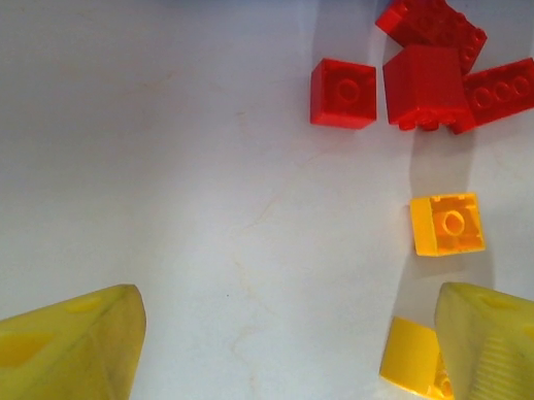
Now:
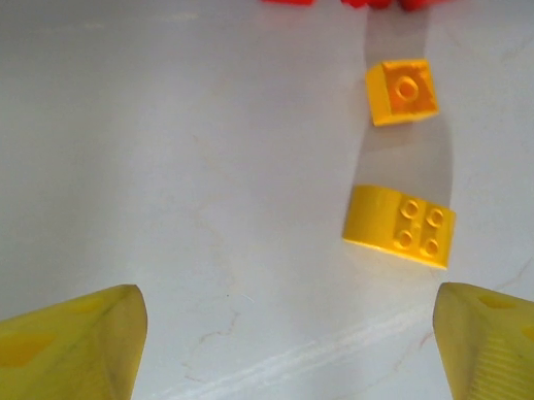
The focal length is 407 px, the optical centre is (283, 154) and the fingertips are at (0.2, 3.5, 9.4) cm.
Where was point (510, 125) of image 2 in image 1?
out of view
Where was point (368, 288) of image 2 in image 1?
out of view
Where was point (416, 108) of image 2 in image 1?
[462, 243]
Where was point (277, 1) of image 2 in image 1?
[328, 125]
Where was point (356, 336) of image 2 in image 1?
out of view
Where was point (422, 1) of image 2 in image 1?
[470, 128]
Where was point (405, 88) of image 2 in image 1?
[452, 221]
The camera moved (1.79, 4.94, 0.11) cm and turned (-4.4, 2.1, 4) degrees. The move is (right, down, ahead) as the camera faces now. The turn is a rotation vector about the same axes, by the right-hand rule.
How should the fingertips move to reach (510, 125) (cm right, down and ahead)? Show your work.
Same point in image 1: out of view, so can't triangulate
Depth by eye ≈ 26.4 cm
Right of the camera ≈ 14.9 cm
Down from the camera ≈ -1.9 cm
Offset = (right, down, depth) − fingertips = (14.9, -1.9, 26.4) − (0.2, 3.5, 9.4) = (14.7, -5.4, 17.0) cm
Between the fingers? no
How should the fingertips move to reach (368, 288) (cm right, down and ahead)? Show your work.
Same point in image 1: out of view, so can't triangulate
Depth by eye ≈ 21.9 cm
Right of the camera = (x − centre x) × depth ÷ focal length = (368 − 283) × 21.9 ÷ 407 = 4.6 cm
Down from the camera = (y − centre y) × depth ÷ focal length = (288 − 154) × 21.9 ÷ 407 = 7.2 cm
Offset = (right, down, depth) − fingertips = (4.6, 7.2, 21.9) − (0.2, 3.5, 9.4) = (4.4, 3.7, 12.5) cm
Between the fingers? no
